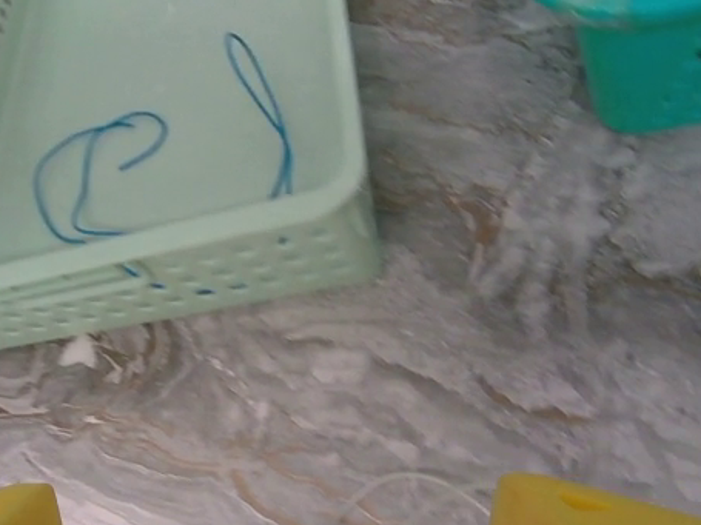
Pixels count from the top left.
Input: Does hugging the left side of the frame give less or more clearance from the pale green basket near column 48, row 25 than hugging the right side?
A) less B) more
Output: A)
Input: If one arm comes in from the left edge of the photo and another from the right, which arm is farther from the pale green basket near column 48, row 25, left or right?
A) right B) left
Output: A)
